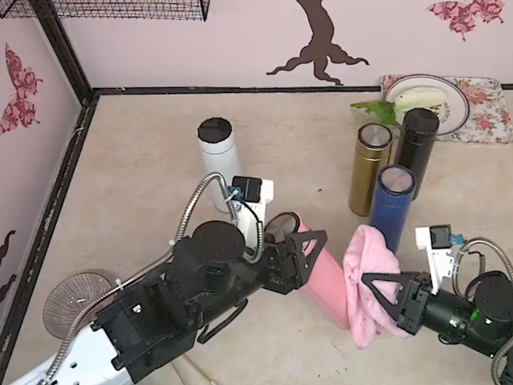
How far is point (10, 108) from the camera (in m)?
0.97
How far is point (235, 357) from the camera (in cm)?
83.7
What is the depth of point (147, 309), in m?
0.52
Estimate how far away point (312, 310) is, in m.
0.89
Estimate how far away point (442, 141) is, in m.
1.12
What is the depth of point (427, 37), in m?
1.18
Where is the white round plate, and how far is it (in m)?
(433, 92), 1.168 m
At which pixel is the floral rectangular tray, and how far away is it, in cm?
(489, 121), 117.5 cm
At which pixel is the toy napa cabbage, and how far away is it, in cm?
(407, 98), 115.5 cm
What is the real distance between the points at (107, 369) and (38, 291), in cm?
54.4
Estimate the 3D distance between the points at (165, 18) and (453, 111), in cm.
67.9
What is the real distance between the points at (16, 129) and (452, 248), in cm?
84.5
